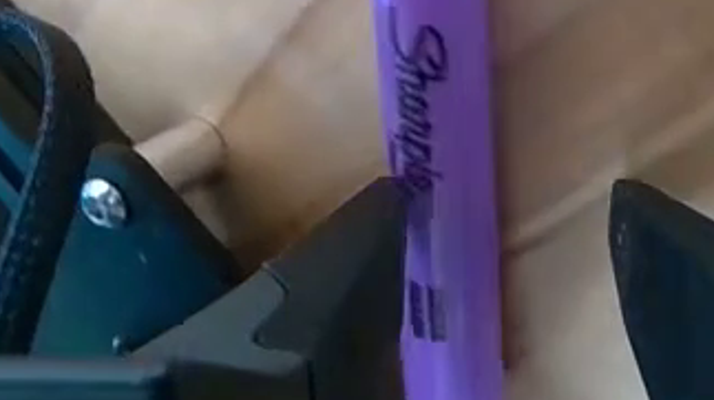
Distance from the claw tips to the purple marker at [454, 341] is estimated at 25 mm.
